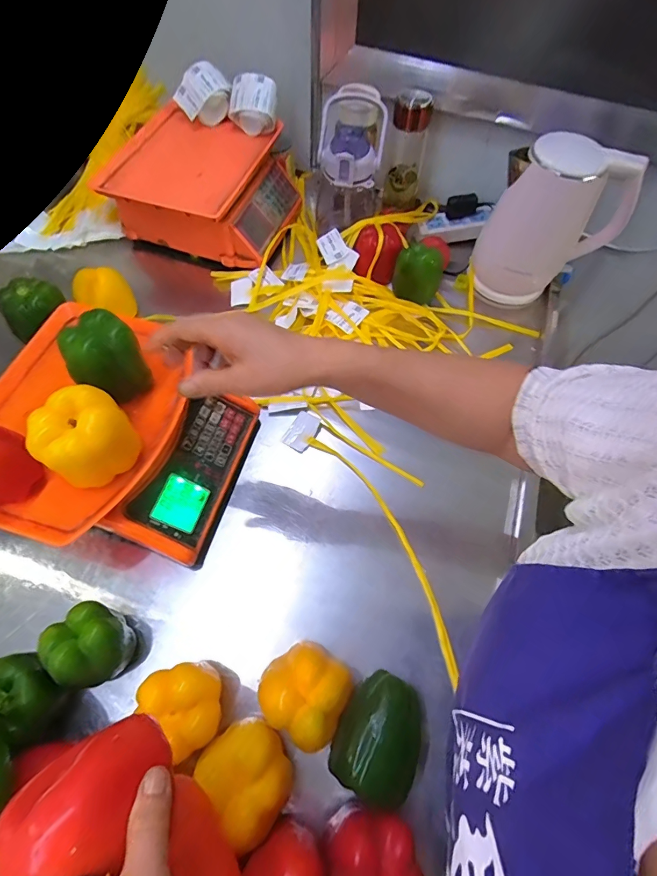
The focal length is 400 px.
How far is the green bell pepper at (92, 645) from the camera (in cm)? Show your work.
Edge pixels: (48, 676), (123, 616)
Actual span ≈ 9.9 cm
Apparent span = √((123 - 48)² + (676 - 616)²) = 96 px
Depth = focal length × actual span / apparent span = 400 × 9.9 / 96 = 41.2 cm
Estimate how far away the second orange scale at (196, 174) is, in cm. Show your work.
Edge pixels: (93, 189), (297, 189)
Actual span ≈ 38.6 cm
Apparent span = 297 - 93 = 204 px
Depth = focal length × actual span / apparent span = 400 × 38.6 / 204 = 75.7 cm
